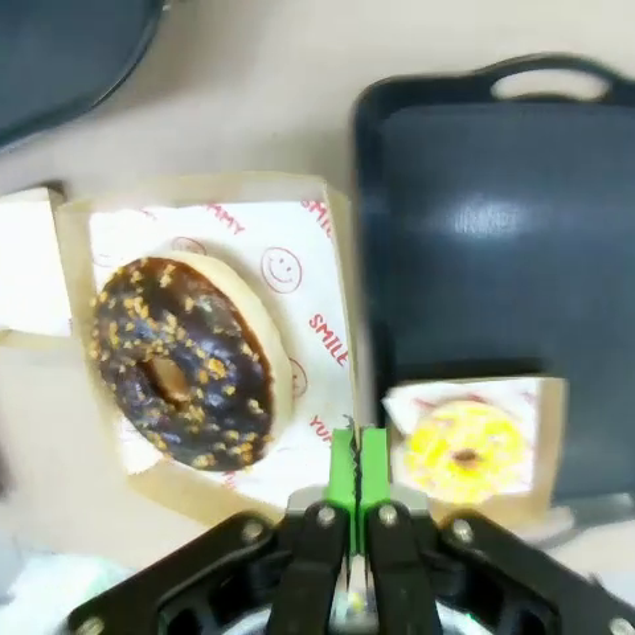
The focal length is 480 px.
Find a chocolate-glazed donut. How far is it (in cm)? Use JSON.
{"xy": [181, 310], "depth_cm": 15.4}
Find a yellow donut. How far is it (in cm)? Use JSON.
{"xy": [467, 449], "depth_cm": 35.9}
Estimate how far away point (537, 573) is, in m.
0.080
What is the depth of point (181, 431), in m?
0.172
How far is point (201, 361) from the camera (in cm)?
15.8
